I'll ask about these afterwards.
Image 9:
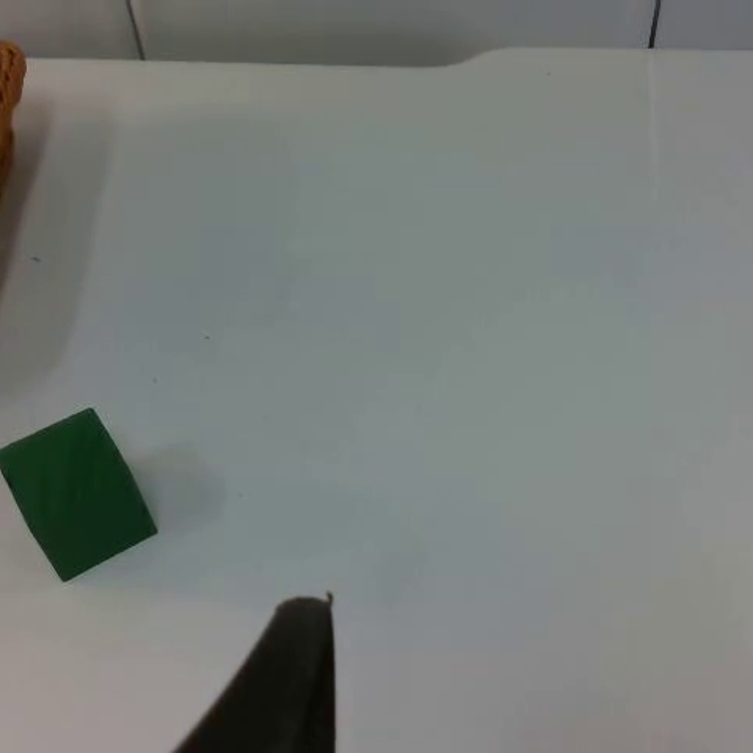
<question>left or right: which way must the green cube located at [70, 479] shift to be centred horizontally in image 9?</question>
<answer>Right.</answer>
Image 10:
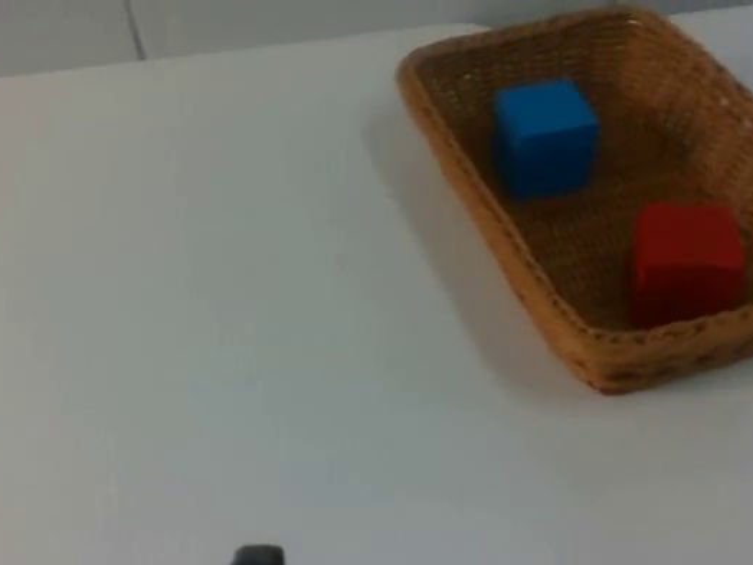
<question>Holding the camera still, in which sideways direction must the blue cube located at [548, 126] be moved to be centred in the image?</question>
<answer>Left.</answer>
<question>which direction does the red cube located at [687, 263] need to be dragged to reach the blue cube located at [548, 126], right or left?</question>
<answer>Left.</answer>
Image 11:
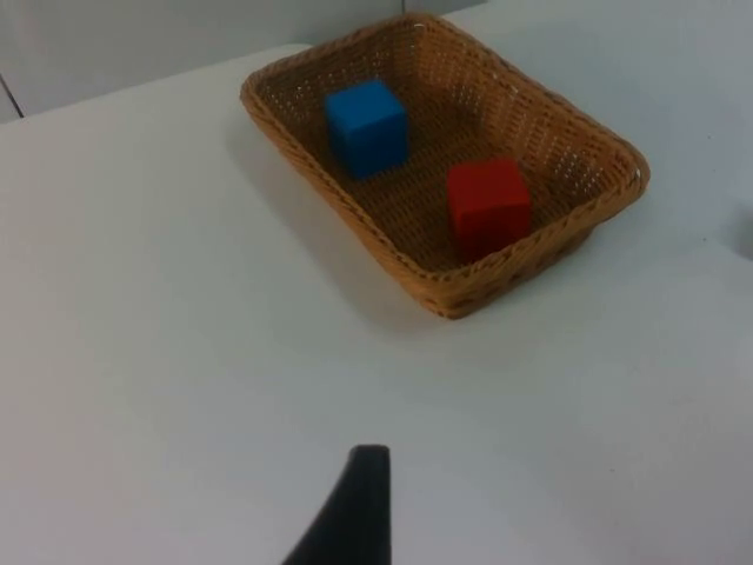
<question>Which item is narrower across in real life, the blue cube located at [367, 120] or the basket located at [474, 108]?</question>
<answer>The blue cube.</answer>
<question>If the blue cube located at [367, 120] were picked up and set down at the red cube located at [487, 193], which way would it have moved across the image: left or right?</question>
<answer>Right.</answer>
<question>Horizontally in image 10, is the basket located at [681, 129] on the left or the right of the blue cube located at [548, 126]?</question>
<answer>Right.</answer>
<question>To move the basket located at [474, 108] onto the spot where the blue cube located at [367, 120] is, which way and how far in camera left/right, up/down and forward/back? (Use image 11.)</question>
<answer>Left: 8.9 cm; down: 2.4 cm; back: 6.0 cm.</answer>
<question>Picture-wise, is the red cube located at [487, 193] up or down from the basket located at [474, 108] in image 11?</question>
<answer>Down.</answer>
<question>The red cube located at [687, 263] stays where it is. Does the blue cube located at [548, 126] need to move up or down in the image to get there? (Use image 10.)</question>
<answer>Down.</answer>
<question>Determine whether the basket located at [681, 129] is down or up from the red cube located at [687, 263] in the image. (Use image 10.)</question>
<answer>Up.</answer>
